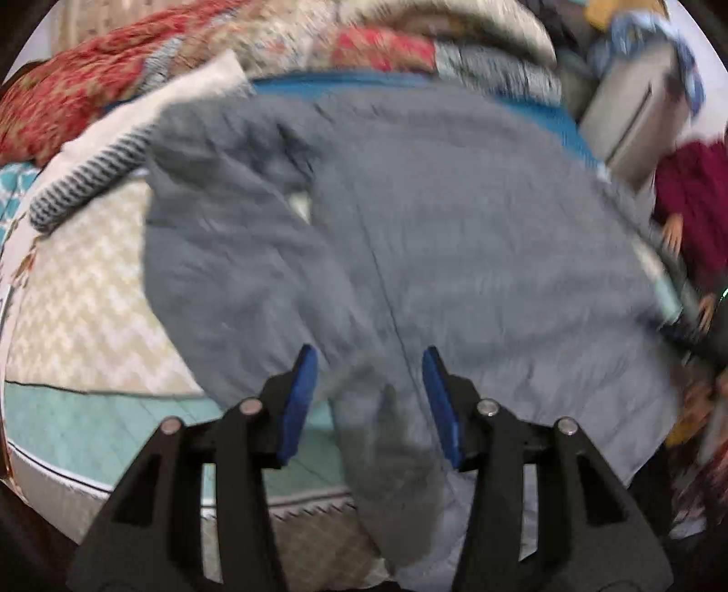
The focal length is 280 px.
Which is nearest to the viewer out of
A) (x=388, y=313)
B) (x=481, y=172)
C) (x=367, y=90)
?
(x=388, y=313)

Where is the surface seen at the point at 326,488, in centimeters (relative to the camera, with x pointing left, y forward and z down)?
(2.7, 14.5, 12.8)

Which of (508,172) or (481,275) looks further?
(508,172)

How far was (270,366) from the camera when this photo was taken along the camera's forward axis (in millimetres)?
150

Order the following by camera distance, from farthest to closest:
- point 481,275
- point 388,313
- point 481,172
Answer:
point 481,172 > point 481,275 > point 388,313

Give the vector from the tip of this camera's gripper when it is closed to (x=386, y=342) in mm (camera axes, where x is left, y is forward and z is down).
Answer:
(-12, 52, 0)

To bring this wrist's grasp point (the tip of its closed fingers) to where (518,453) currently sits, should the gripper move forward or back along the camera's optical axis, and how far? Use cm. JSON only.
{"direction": "back", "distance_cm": 7.6}

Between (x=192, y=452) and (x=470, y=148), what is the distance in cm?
38.0

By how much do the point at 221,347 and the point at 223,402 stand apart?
1.41 inches

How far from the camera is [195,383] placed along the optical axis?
16.9 cm

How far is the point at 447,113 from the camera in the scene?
32.3 centimetres

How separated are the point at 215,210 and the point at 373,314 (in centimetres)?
13.7

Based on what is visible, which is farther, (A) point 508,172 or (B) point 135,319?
(A) point 508,172

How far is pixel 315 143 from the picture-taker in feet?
0.909

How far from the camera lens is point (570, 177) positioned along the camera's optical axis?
1.063 feet

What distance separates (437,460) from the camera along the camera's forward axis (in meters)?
0.150

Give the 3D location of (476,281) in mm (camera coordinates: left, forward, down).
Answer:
(-89, 217, -6)

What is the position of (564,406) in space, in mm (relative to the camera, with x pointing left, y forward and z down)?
(-167, 181, 101)

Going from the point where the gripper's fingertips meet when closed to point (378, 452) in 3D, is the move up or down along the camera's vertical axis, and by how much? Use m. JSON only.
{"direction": "down", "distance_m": 0.065}

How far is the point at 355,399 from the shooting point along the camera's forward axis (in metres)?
0.164

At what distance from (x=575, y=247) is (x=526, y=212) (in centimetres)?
7.3

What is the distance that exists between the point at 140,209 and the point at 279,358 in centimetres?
26.4

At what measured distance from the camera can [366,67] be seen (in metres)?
0.469

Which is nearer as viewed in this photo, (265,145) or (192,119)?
(192,119)

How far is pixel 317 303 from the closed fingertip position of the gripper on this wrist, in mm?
53

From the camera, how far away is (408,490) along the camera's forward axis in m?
0.144

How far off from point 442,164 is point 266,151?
199mm
